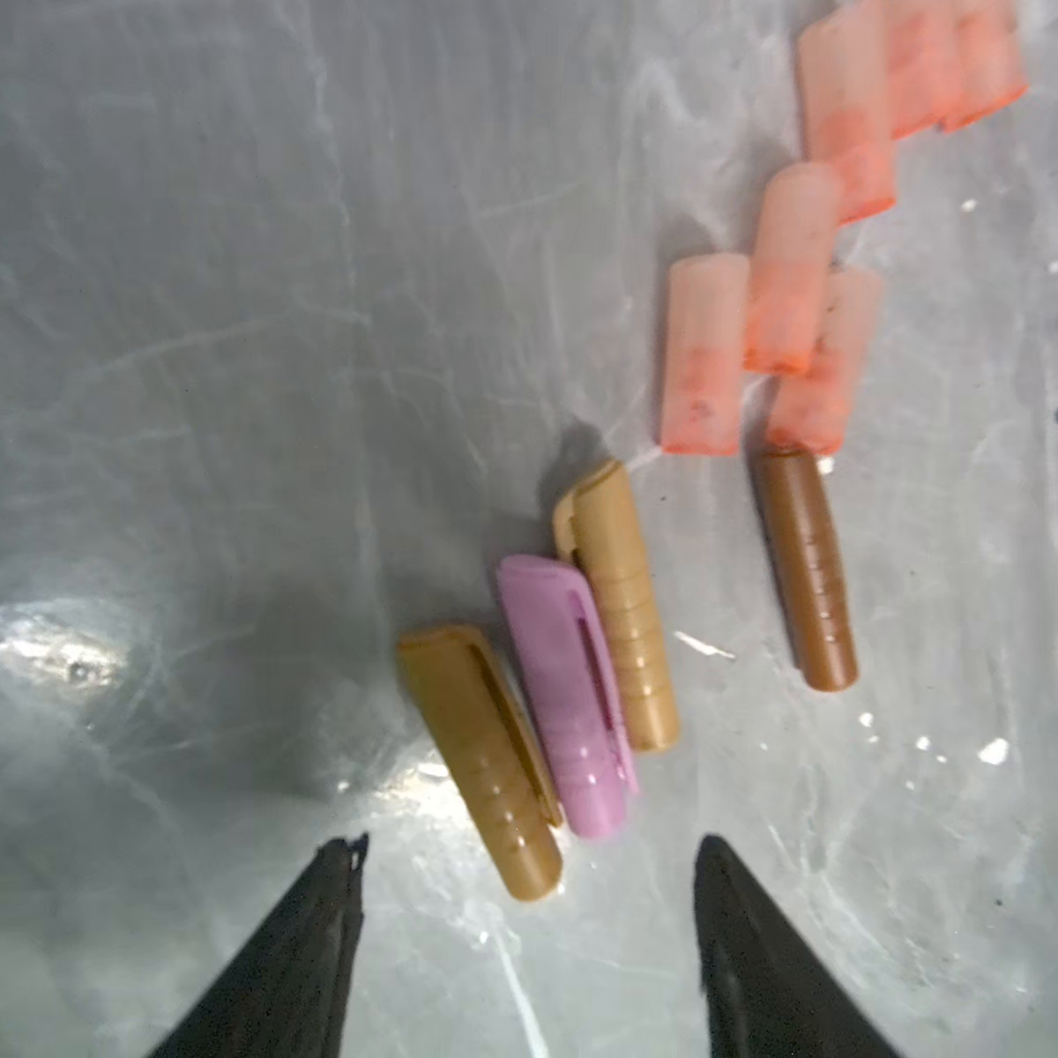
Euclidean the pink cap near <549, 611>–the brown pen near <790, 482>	6.1 cm.
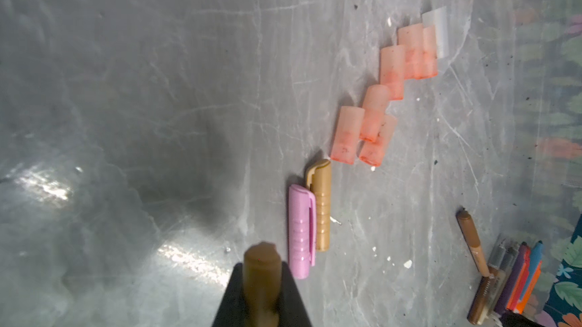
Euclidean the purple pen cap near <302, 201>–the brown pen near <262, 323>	7.6 cm.
